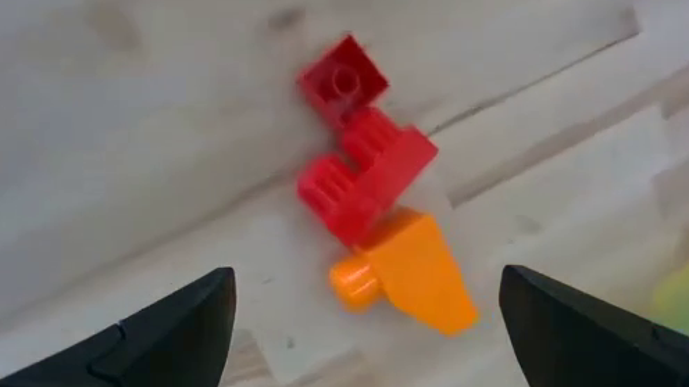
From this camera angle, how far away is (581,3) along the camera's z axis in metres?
0.266

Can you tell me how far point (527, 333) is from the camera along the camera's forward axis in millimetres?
95

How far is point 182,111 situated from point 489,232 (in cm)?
17.9

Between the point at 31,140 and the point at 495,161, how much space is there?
234mm

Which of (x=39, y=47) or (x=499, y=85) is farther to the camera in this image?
(x=499, y=85)

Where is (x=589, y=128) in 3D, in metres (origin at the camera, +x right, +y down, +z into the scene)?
(0.148, -0.039, 0.275)

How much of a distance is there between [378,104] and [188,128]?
96 millimetres

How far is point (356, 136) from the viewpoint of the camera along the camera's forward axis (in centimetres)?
21.2

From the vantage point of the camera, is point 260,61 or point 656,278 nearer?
point 260,61

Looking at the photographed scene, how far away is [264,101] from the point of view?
222mm

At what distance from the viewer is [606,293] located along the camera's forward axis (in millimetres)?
291

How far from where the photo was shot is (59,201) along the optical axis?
200 millimetres

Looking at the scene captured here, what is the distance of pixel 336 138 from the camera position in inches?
9.09

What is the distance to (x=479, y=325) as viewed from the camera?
0.267 m

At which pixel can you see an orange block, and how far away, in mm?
[418,278], 219 mm

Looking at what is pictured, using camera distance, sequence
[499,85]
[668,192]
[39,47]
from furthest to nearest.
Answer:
[668,192]
[499,85]
[39,47]

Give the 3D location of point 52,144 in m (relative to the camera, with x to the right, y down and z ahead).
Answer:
(-0.132, -0.022, 0.198)

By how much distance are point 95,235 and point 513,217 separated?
0.224 metres
